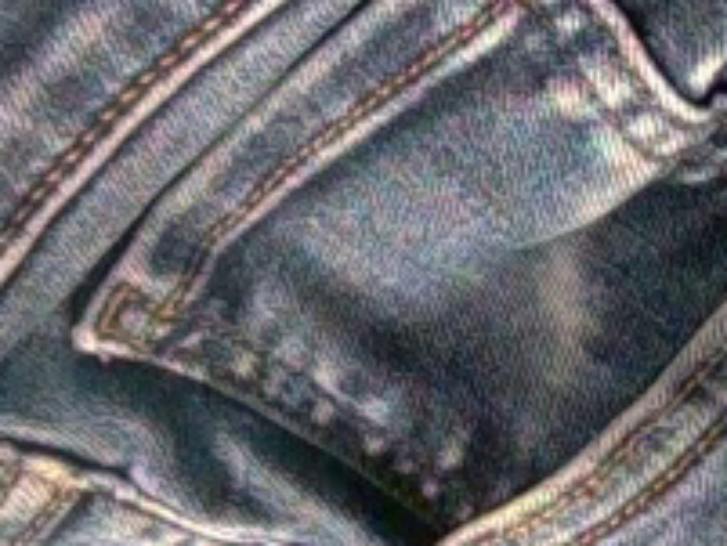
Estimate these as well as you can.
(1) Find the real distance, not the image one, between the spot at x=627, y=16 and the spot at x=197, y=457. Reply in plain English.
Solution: 4.3 inches
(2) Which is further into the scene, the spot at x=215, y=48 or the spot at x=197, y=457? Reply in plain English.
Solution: The farther one is the spot at x=197, y=457.
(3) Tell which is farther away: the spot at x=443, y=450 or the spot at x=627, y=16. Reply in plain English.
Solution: The spot at x=443, y=450, by depth.
